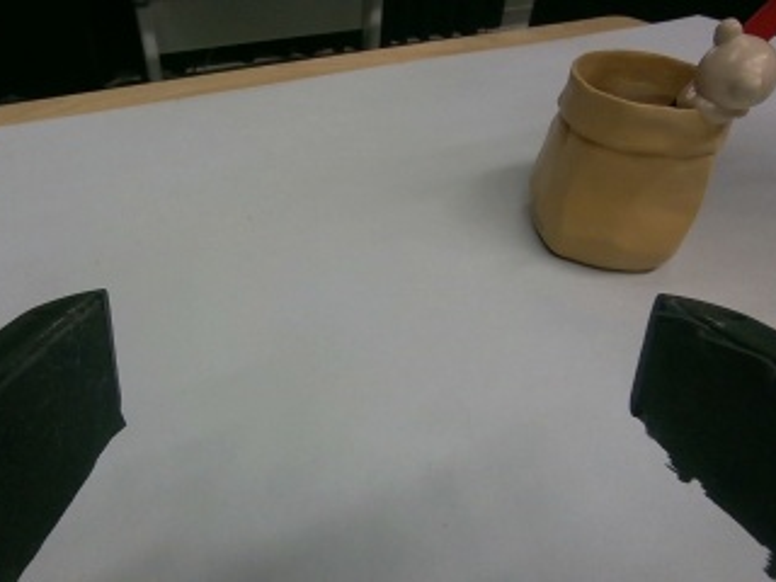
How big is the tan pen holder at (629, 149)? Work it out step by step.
Real size ≈ 11.0 cm
Edge pixels: (589, 264), (664, 56)
Size in the image = √((664 - 589)² + (264 - 56)²) = 221 px
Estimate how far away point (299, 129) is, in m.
0.37
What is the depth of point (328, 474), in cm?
17.7
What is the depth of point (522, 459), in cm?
18.0
